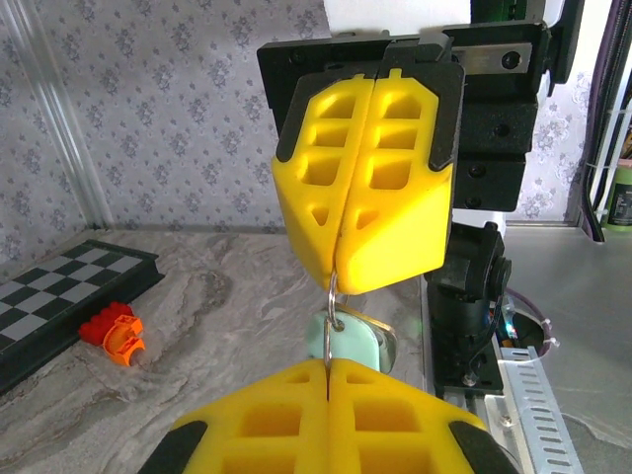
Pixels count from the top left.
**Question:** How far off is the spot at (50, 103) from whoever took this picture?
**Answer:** 776 millimetres

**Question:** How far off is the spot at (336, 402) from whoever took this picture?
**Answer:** 70 millimetres

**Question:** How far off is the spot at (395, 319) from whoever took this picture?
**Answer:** 515 millimetres

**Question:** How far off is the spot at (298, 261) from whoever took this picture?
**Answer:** 662 millimetres

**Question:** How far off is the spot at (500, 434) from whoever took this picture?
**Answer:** 362 millimetres

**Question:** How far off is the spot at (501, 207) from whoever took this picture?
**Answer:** 157 millimetres

